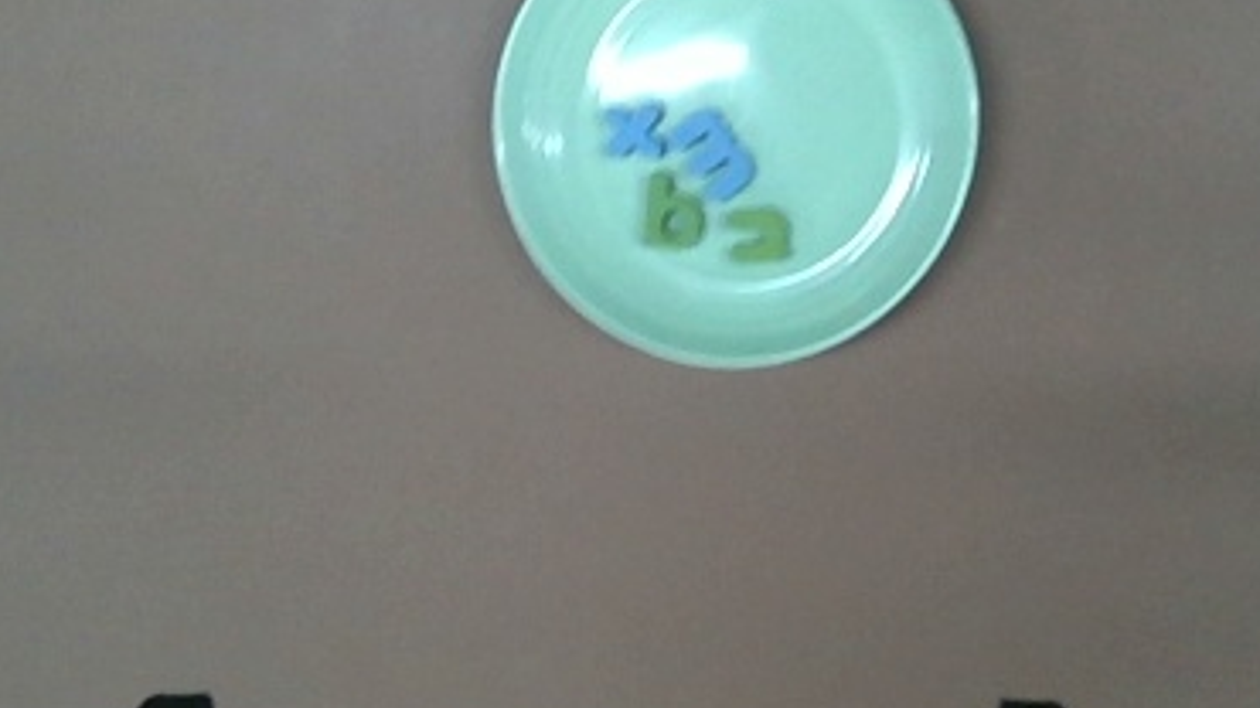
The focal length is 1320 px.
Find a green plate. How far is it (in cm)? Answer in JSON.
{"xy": [733, 83], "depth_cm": 56.0}
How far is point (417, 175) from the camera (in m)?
0.59
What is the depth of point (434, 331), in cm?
59.9
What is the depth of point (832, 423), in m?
0.57
